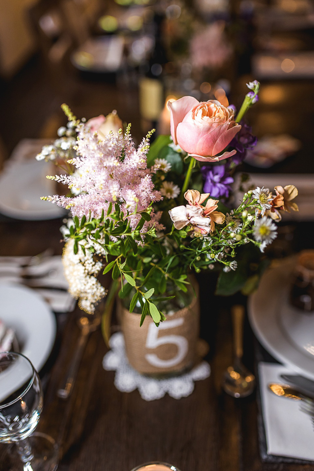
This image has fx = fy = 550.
(1) Where along the depth axis is the white astilbe located at (109, 176), counting from the camera? [millimeters] Just the number.
Solution: 506
(2) What depth does the camera see the peach flower located at (202, 127) at? [millimeters] Just the number.
Solution: 487
(3) Is the lace doily more remote from the camera than the spot at pixel (247, 136)?
Solution: Yes.
(4) Nearer to camera: the spot at pixel (263, 402), or the spot at pixel (285, 193)?
Solution: spot at pixel (285, 193)
(5) From the viewpoint of this shot, is the glass jar vase under 1300 millimetres away?
Solution: Yes.
(6) What is the depth value of the silver cutlery located at (238, 370)? [millimeters] Just the number.
Solution: 675
